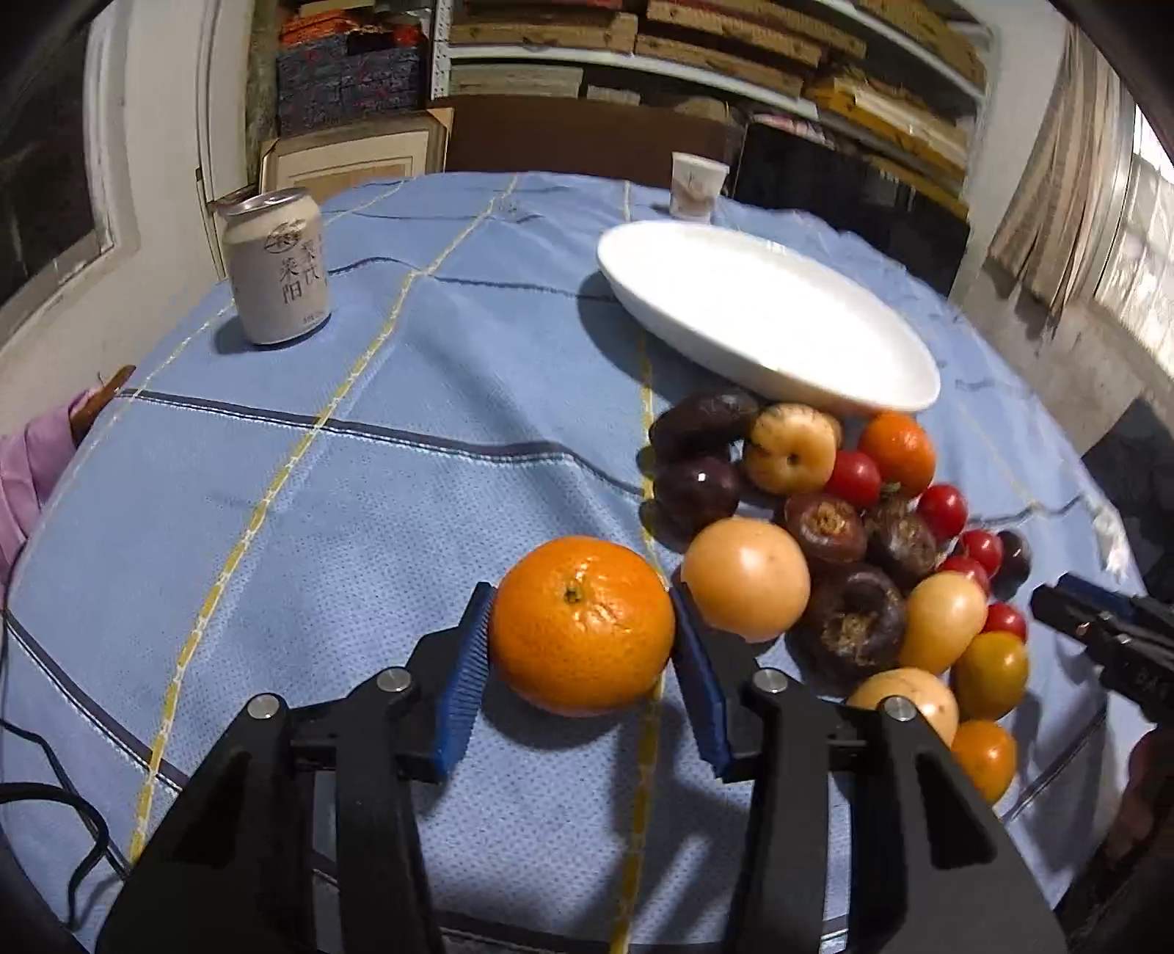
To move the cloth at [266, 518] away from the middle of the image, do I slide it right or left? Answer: left
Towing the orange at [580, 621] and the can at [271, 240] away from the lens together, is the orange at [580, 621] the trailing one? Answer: yes
